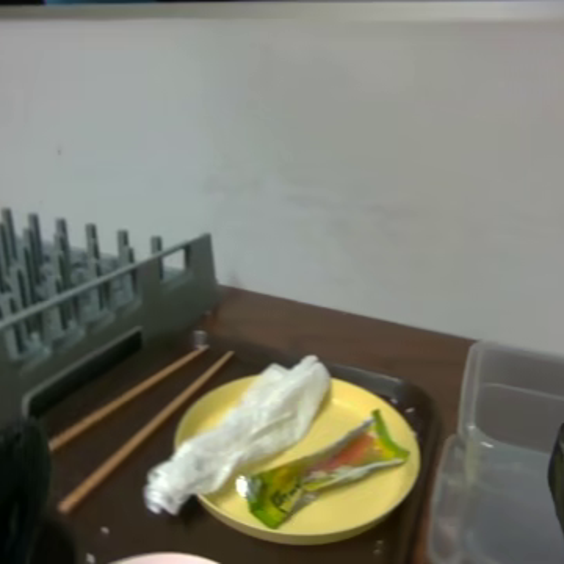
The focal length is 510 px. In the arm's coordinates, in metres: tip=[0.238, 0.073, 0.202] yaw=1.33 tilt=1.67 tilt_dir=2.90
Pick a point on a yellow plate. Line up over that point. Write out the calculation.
Yellow plate: pixel (351, 506)
Where the gripper would land: below the image
Error right in the image ~ 0.045 m
Error up in the image ~ 0.204 m
Image right, in the arm's axes = (cos(yaw), sin(yaw)) = (cos(1.33), sin(1.33)) = (0.238, 0.971)
Image up, in the arm's axes = (-sin(yaw), cos(yaw)) = (-0.971, 0.238)
Move = error right * image right + error up * image up = 0.045 * (0.238, 0.971) + 0.204 * (-0.971, 0.238) = (-0.187, 0.092) m
Goal = tip + move = (0.238, 0.073) + (-0.187, 0.092) = (0.051, 0.165) m
Length of the move = sqrt((-0.187)**2 + 0.092**2) = 0.208 m
Lined up to begin with (within 0.02 m)? 0.208 >= 0.02, so no
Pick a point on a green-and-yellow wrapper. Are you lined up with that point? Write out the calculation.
Green-and-yellow wrapper: pixel (278, 491)
Where the gripper would land: below the image
Error right in the image ~ -0.006 m
Error up in the image ~ 0.202 m
Image right, in the arm's axes = (cos(yaw), sin(yaw)) = (cos(1.33), sin(1.33)) = (0.238, 0.971)
Image up, in the arm's axes = (-sin(yaw), cos(yaw)) = (-0.971, 0.238)
Move = error right * image right + error up * image up = -0.006 * (0.238, 0.971) + 0.202 * (-0.971, 0.238) = (-0.198, 0.042) m
Goal = tip + move = (0.238, 0.073) + (-0.198, 0.042) = (0.040, 0.115) m
Length of the move = sqrt((-0.198)**2 + 0.042**2) = 0.202 m
Lined up (within 0.02 m)? 0.202 >= 0.02, so no
